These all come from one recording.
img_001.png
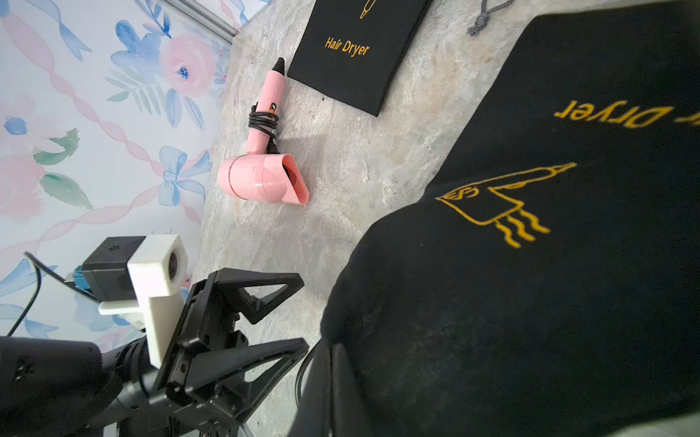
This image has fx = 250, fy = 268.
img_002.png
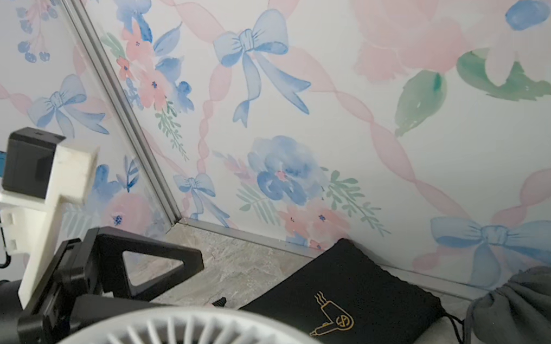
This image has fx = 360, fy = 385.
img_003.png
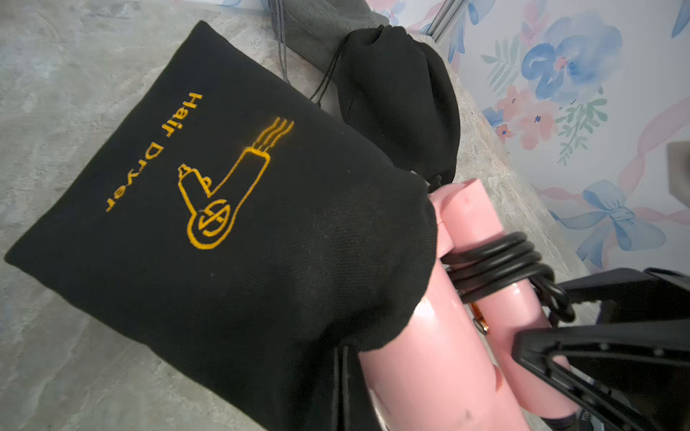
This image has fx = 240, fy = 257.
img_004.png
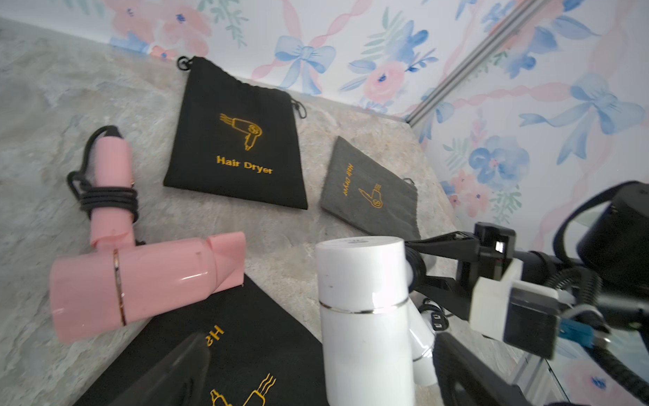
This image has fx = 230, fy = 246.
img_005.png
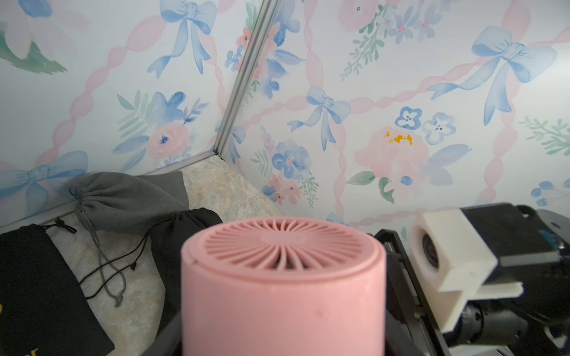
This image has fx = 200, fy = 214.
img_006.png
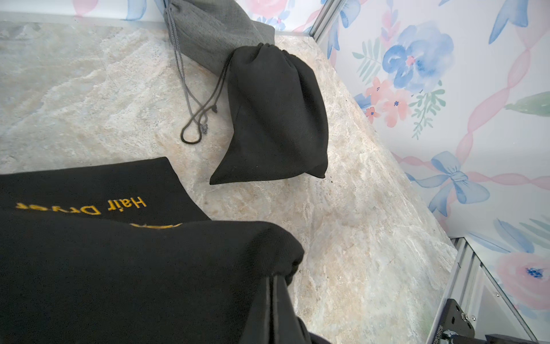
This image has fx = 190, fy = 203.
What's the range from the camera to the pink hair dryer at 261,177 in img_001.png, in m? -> roughly 0.346 meters
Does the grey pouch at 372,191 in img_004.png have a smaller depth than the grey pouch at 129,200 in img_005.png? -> no
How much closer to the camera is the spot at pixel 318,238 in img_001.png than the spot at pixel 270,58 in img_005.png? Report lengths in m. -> 0.299 meters
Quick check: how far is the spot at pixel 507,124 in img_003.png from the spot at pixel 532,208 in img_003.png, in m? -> roughly 0.219 meters
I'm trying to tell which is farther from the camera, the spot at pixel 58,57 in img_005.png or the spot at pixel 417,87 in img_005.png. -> the spot at pixel 417,87 in img_005.png
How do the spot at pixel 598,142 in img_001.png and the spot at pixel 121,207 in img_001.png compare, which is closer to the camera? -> the spot at pixel 598,142 in img_001.png
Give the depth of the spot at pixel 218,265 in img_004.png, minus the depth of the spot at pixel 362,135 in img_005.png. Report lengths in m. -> -0.347 meters
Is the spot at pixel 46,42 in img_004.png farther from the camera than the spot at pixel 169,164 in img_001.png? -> no
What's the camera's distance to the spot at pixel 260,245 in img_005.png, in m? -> roughly 0.075 meters
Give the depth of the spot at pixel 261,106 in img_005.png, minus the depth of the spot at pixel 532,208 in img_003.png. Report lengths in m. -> 0.204 meters
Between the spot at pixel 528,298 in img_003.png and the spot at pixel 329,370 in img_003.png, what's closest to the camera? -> the spot at pixel 329,370 in img_003.png
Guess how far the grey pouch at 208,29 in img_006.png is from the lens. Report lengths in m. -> roughly 0.293 meters
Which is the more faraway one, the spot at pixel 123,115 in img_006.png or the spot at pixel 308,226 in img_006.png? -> the spot at pixel 308,226 in img_006.png
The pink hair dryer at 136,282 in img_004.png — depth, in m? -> roughly 0.200 meters
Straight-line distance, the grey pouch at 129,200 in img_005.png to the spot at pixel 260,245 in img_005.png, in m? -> roughly 0.442 meters
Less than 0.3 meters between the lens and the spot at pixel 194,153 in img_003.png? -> yes
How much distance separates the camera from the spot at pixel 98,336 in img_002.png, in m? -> roughly 0.075 meters
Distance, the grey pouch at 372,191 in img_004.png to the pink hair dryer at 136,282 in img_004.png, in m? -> roughly 0.454 meters
